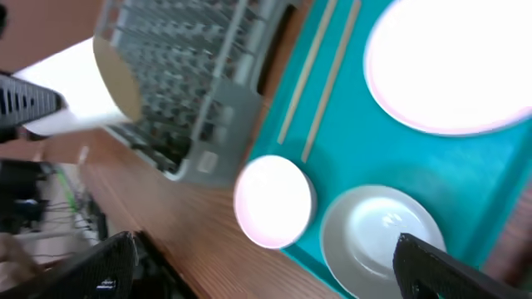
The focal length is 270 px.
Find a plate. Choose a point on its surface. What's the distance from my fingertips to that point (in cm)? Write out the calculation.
Where the fingertips would meet: pixel (262, 247), depth: about 9.5 cm
Plate: pixel (374, 213), depth: about 31.8 cm
Forward = object depth - fingertip depth = 31.8 - 9.5 = 22.3 cm
Right of the fingertips: about 13.1 cm
Down from the fingertips: about 4.2 cm
Total distance = sqrt(forward^2 + right^2 + down^2) = sqrt(22.3^2 + 13.1^2 + 4.2^2) = 26.2 cm
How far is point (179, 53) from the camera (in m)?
0.566
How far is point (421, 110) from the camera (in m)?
0.310
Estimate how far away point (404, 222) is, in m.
0.299
